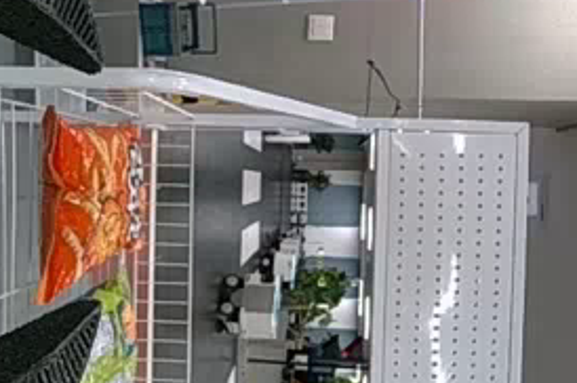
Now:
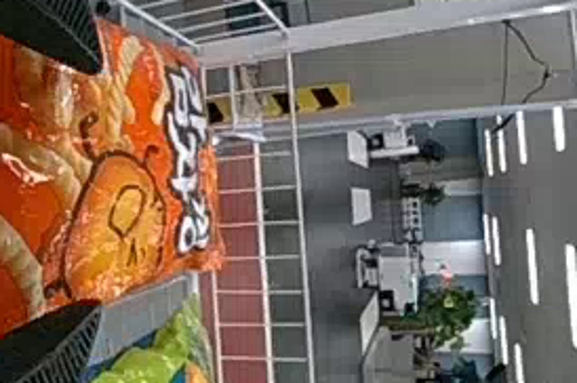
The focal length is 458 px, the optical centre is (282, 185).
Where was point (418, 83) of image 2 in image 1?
[303, 95]
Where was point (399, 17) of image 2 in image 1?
[254, 122]
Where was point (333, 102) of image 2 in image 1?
hidden
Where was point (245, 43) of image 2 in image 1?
[166, 119]
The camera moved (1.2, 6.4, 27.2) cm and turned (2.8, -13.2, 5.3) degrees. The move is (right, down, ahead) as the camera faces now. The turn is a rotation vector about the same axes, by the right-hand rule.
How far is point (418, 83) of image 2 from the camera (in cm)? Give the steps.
Match in image 1: (303, 95)
Lens distortion: small
Corrected for the turn = (303, 95) rotated by (-2.8, 13.2, -5.3) degrees = (403, 109)
Disparity in y = 109 − 83 = 26 px
Pixels from centre = 109 − 185 = -76 px
Depth = (focal length × move down − pixels from centre × move ahead) / disparity = (458 × 6.4 − (-76) × 27.2) / 26 = (2931.2 − (-2067.2)) / 26 = 4998.4 / 26 = 192.2 cm
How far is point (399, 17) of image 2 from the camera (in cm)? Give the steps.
Match in image 1: (254, 122)
Lens distortion: small
Corrected for the turn = (254, 122) rotated by (-2.8, 13.2, -5.3) degrees = (355, 142)
Disparity in y = 142 − 17 = 125 px
Pixels from centre = 142 − 185 = -43 px
Depth = (focal length × move down − pixels from centre × move ahead) / disparity = (458 × 6.4 − (-43) × 27.2) / 125 = (2931.2 − (-1169.6)) / 125 = 4100.8 / 125 = 32.8 cm
